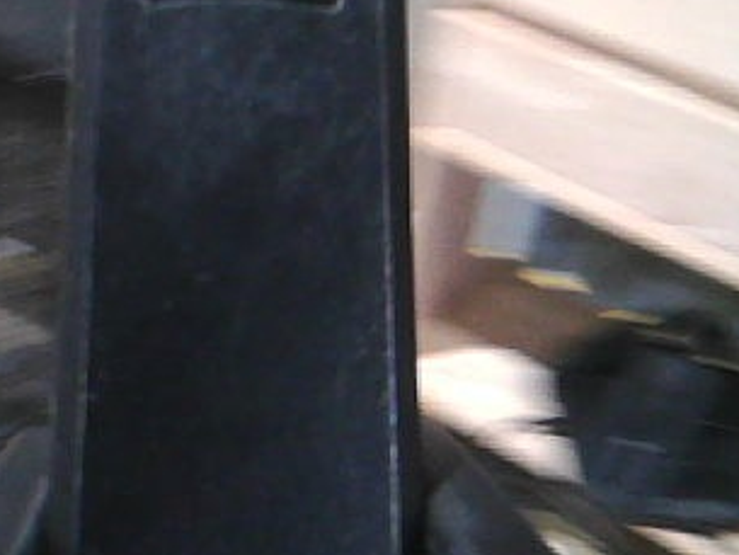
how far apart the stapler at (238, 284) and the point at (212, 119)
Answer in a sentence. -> The 3D distance between the stapler at (238, 284) and the point at (212, 119) comes to 1.6cm.
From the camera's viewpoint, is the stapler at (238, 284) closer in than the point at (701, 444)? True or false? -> True
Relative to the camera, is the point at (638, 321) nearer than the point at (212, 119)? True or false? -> False
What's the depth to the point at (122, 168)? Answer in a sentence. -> From the viewpoint of this photo, the point at (122, 168) is 10.8cm away.
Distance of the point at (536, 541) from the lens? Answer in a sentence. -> The point at (536, 541) appears at a camera distance of 9.7cm.
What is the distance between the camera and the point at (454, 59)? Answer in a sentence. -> The point at (454, 59) has a depth from the camera of 120.8cm.
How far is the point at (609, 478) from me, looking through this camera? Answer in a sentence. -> The distance from the camera to the point at (609, 478) is 135.7cm.
